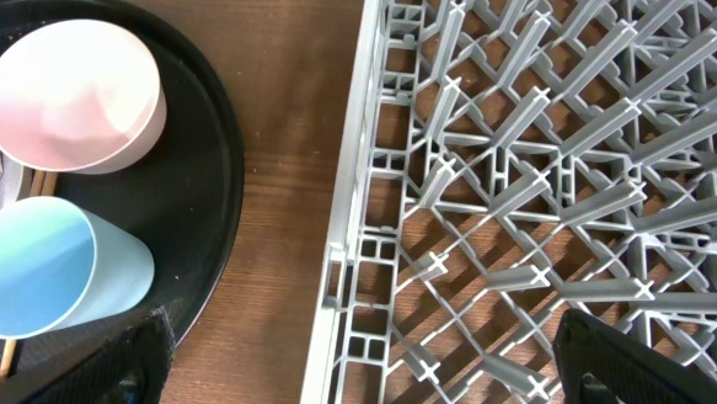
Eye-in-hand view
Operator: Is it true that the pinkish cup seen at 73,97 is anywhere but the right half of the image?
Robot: Yes.
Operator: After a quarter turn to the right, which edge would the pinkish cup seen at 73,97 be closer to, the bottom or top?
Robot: Top.
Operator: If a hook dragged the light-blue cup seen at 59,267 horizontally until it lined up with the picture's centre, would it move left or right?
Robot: Right.
